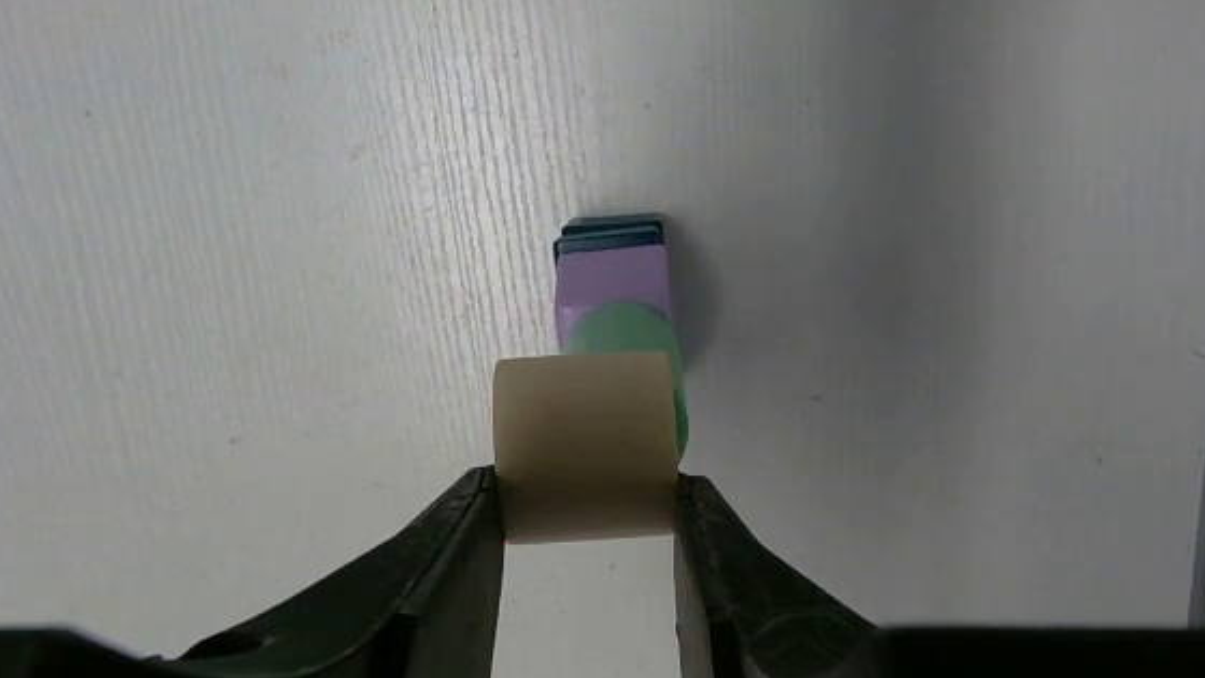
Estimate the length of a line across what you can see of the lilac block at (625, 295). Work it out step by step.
Physical size ~ 2.9 cm
Edge pixels: (556, 302), (667, 291)
Apparent size = sqrt((667 - 556)**2 + (302 - 291)**2) = 112 px
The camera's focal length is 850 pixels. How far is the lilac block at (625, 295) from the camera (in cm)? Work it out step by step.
Distance = focal length * physical size / apparent size = 850 * 2.9 / 112 = 22.0 cm
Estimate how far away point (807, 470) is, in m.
0.297
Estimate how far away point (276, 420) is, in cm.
30.1
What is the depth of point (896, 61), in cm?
25.7
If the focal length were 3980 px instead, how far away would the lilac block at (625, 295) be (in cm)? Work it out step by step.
Distance = focal length * physical size / apparent size = 3980 * 2.9 / 112 = 103.1 cm
